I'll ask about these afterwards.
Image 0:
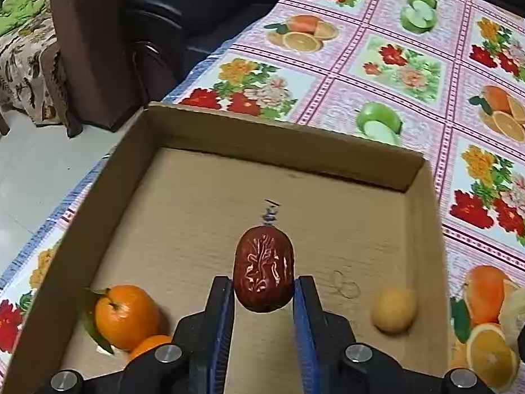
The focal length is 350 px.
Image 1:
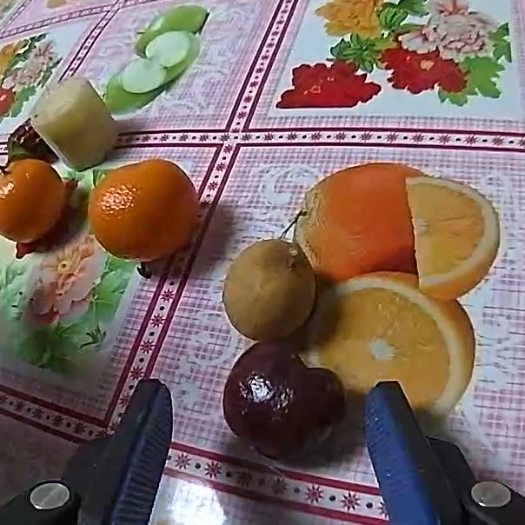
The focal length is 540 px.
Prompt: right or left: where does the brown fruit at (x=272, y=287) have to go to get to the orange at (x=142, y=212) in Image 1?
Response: Left

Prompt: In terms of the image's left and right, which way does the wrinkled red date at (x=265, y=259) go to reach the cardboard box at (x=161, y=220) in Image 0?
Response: Left

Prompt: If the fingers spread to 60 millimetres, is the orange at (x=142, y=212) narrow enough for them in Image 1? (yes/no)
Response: Yes

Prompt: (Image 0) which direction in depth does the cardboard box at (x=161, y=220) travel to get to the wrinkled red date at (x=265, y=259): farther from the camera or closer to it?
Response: Closer

